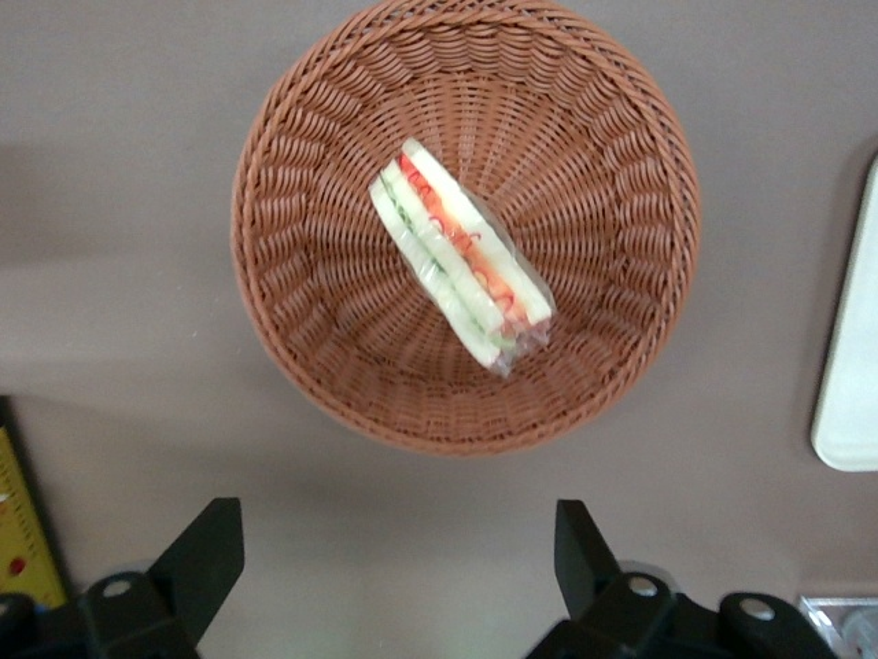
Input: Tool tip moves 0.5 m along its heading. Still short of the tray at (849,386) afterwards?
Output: No.
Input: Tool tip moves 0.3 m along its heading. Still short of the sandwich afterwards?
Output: No.
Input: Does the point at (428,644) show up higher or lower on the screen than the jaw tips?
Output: Lower.
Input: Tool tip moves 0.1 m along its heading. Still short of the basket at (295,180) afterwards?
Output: Yes.
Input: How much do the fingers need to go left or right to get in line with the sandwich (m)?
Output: 0.022 right
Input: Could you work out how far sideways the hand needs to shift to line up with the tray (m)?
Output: 0.334 right
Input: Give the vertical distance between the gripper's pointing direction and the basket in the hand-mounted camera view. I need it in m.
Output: 0.122 up
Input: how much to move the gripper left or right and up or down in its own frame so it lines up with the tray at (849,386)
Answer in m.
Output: 0.334 right, 0.029 down
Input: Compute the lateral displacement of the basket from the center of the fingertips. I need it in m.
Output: 0.084 left
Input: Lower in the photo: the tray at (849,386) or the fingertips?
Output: The fingertips.
